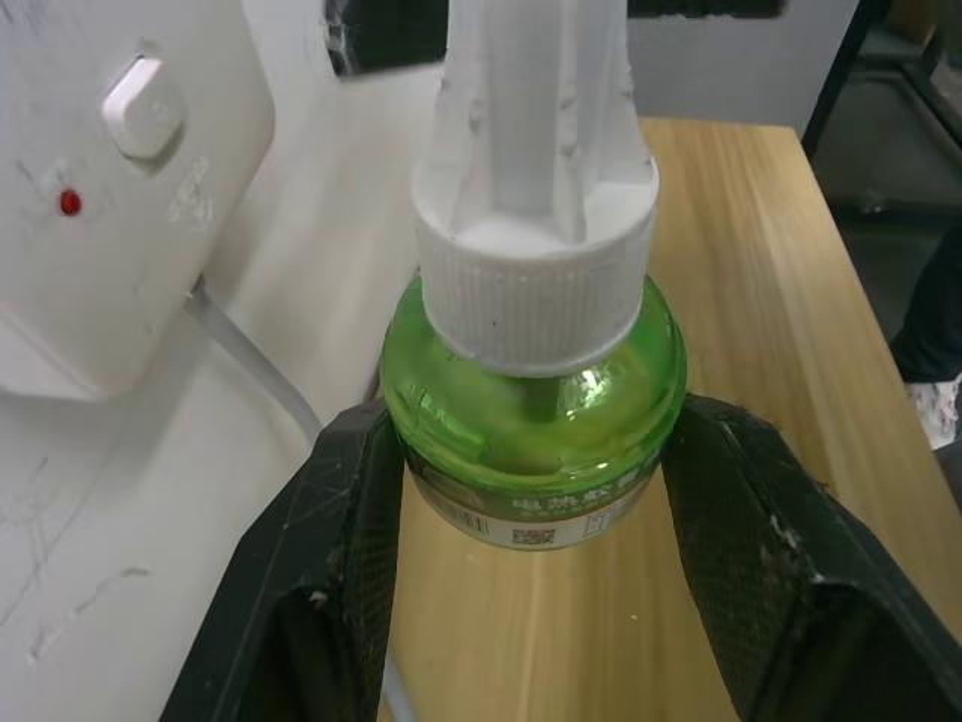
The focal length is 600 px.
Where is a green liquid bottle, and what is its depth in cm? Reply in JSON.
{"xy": [532, 465], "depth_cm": 7.2}
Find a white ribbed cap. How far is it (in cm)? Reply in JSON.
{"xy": [535, 181], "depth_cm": 5.5}
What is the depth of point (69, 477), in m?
0.134
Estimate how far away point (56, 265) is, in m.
0.091
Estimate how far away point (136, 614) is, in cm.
16.1
